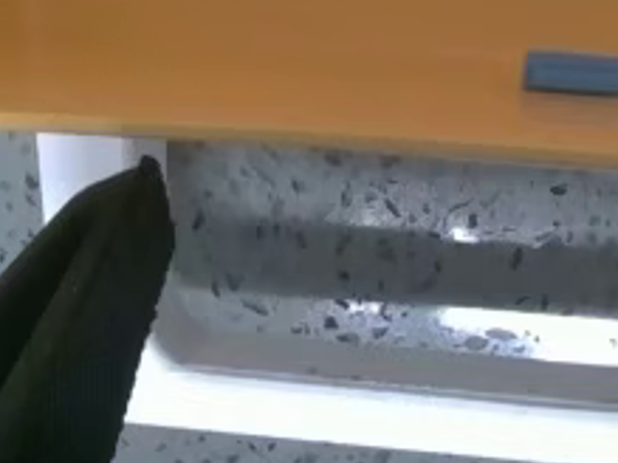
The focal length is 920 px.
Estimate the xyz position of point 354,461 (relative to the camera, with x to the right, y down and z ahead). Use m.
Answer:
(0.010, 0.049, 0.194)

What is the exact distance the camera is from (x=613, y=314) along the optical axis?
6.82 inches

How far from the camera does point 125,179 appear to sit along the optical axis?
120mm

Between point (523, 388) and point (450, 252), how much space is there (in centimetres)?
3.2

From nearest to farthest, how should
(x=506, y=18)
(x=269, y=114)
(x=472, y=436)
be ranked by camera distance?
(x=269, y=114)
(x=506, y=18)
(x=472, y=436)

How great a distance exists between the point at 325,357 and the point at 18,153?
0.236 ft

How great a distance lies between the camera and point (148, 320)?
0.399 ft

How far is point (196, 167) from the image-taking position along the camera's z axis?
18.0 centimetres

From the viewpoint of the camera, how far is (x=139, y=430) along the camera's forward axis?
0.660 ft

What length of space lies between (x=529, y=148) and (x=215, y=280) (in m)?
0.09

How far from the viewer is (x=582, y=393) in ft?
0.59

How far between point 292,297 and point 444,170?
40mm

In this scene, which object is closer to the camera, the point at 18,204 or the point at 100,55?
the point at 100,55

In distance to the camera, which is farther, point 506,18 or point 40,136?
point 40,136

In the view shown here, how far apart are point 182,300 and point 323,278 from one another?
0.03 metres

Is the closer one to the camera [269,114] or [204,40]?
[269,114]

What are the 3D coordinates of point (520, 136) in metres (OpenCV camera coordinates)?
(0.026, -0.012, 0.111)

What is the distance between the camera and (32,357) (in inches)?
3.61

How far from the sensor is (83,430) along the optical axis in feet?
0.32

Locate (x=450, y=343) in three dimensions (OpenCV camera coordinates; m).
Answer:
(0.029, 0.022, 0.182)

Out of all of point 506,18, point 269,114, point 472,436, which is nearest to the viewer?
point 269,114

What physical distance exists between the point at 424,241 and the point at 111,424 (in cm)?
8.5

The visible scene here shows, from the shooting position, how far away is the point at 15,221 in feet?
0.63
